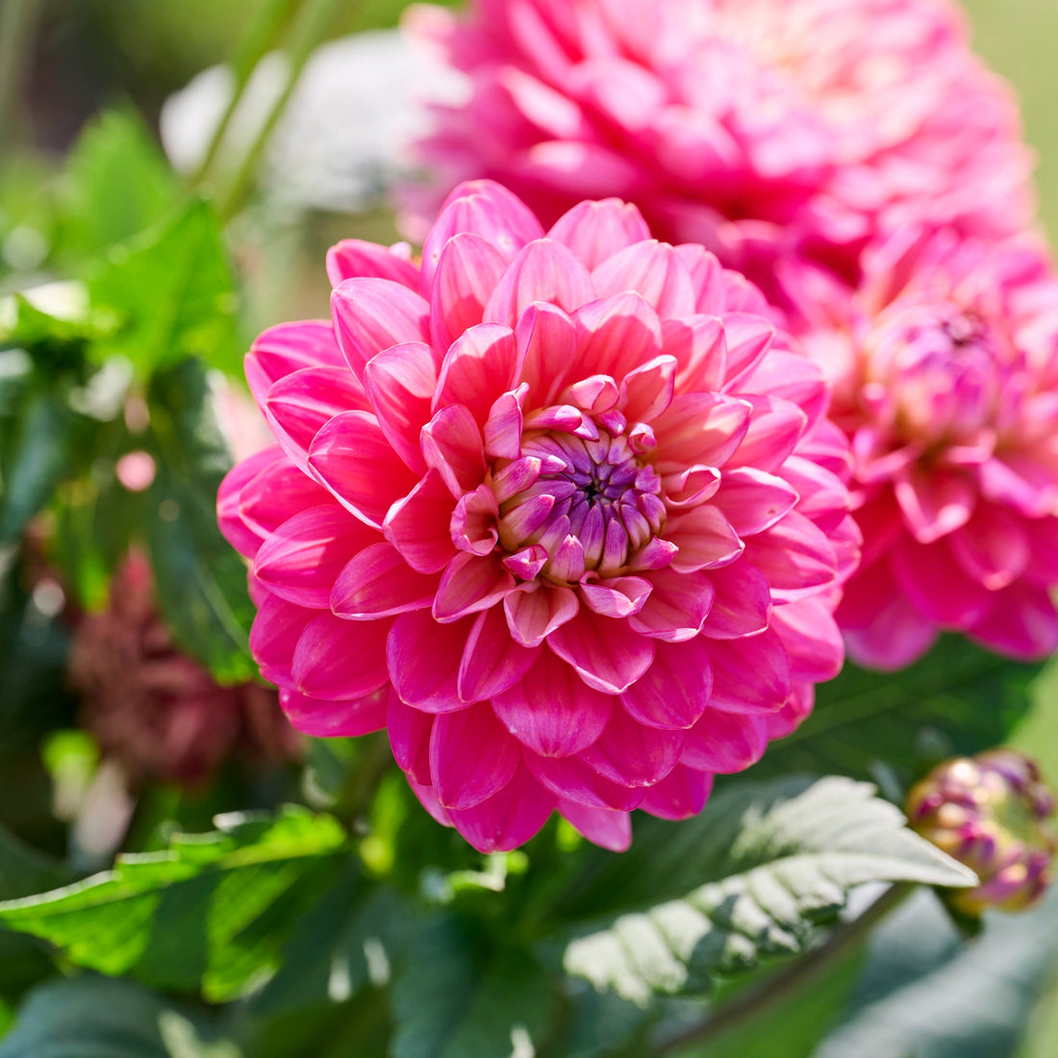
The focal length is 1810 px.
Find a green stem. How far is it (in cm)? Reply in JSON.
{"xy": [786, 977], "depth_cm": 32.8}
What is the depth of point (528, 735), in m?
0.256
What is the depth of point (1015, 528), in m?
0.323
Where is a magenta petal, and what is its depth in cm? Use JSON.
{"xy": [402, 395], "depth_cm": 26.0}
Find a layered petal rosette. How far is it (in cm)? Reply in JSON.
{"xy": [542, 520], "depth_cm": 27.3}
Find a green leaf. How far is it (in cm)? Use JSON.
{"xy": [748, 882], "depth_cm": 28.7}
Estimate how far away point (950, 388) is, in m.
0.326
